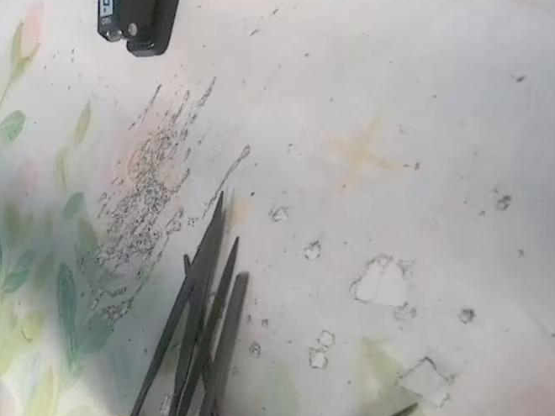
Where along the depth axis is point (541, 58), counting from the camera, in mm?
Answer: Point (541, 58) sits about 212 millimetres away.
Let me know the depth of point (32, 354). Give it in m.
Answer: Maybe 0.365 metres.
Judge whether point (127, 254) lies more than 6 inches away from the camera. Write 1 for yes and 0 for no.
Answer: 1
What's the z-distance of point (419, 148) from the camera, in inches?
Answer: About 9.0 inches from the camera.
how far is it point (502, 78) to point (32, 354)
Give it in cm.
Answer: ~31.1 centimetres
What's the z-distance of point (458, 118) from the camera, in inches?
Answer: It's 8.8 inches away.
